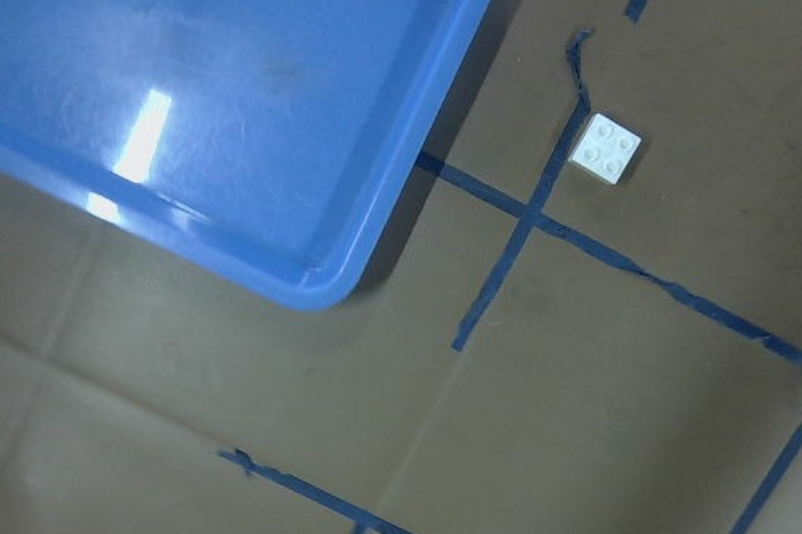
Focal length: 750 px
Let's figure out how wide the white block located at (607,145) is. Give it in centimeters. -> 3.2 cm.
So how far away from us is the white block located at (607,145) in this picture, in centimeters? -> 45.5 cm.
